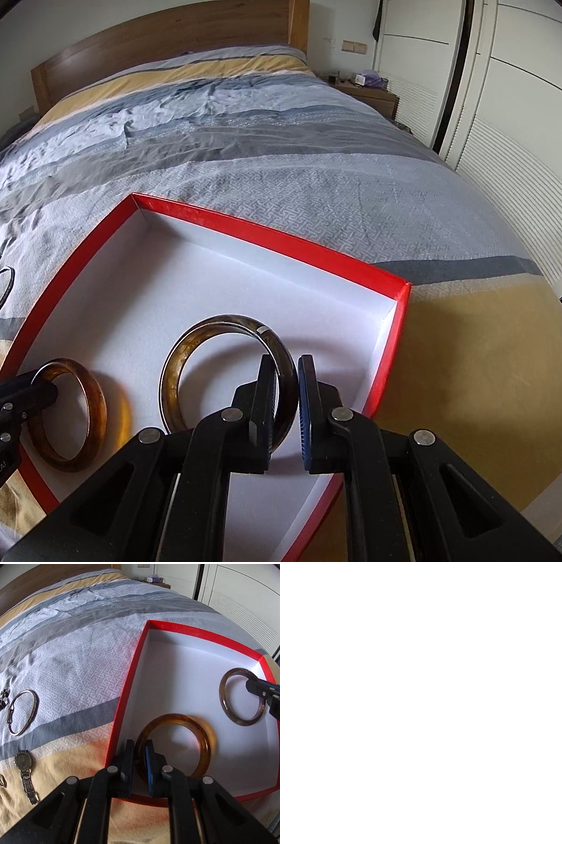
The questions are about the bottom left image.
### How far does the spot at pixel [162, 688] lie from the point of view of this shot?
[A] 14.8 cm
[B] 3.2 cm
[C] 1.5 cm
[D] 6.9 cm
[A] 14.8 cm

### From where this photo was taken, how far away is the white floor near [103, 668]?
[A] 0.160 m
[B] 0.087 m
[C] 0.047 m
[A] 0.160 m

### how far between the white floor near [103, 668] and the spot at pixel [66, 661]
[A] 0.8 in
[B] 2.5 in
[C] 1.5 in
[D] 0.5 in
[B] 2.5 in

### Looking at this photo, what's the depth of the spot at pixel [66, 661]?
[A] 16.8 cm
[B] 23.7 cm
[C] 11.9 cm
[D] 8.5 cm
[A] 16.8 cm

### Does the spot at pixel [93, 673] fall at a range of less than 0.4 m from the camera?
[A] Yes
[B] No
[A] Yes

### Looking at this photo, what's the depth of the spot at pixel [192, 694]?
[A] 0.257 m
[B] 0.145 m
[B] 0.145 m

